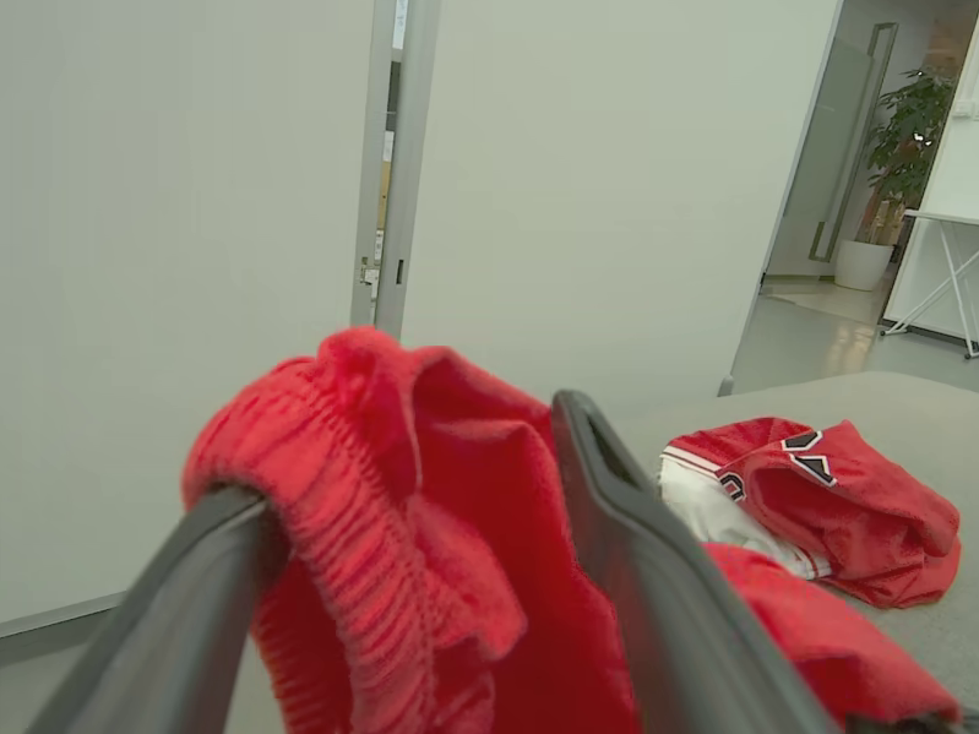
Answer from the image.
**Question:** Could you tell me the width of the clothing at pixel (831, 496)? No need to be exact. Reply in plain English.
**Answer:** Somewhere near 9 cm.

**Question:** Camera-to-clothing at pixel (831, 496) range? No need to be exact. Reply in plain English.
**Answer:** About 43 cm from the camera.

